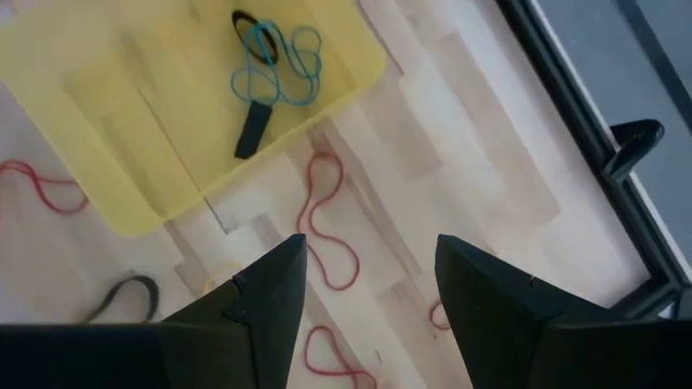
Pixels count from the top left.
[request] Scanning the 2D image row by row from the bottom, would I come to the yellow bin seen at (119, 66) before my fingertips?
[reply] No.
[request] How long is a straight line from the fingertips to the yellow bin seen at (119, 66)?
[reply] About 337 mm.
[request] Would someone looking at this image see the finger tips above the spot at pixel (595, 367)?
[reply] Yes.
